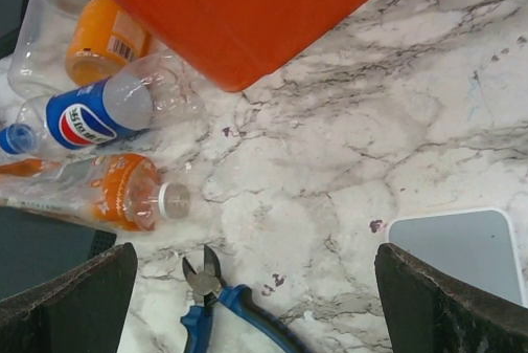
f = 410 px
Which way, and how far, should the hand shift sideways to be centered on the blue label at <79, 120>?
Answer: Left 0.16 metres.
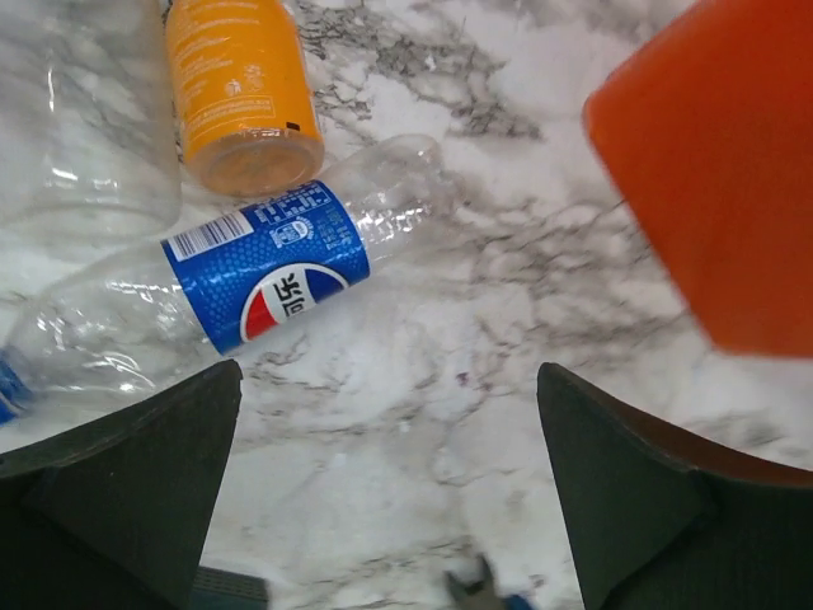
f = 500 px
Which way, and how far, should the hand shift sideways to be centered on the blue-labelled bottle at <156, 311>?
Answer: Left 0.12 metres.
